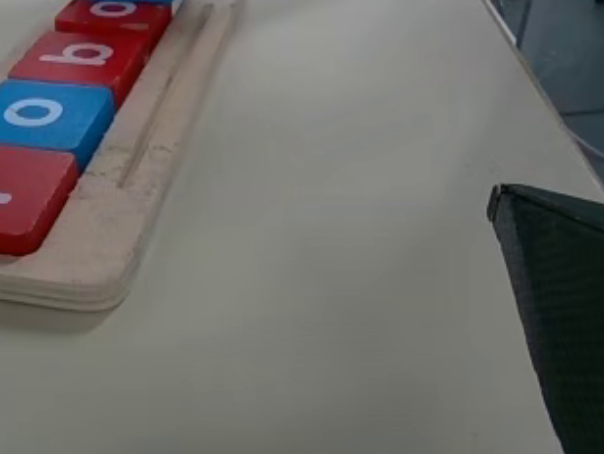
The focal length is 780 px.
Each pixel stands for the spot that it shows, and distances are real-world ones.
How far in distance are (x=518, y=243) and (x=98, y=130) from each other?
0.316 feet

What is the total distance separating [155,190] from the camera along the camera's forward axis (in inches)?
5.86

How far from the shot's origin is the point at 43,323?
0.413 feet

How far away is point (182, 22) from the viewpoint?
0.214m

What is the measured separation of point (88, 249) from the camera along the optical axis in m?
0.134

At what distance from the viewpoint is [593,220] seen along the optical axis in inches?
3.32

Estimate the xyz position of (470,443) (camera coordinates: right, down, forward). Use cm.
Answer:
(2.0, 2.7, 10.2)

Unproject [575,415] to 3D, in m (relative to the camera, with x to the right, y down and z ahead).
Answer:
(0.028, 0.019, 0.086)

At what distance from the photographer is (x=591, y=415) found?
83 mm

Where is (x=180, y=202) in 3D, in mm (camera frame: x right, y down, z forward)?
(-25, -5, 157)

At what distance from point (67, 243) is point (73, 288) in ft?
0.036

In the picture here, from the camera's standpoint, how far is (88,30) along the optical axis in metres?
0.199

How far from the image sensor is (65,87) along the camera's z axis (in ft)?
0.561

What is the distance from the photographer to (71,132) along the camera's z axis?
0.155 metres

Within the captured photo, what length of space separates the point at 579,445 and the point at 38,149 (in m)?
0.109
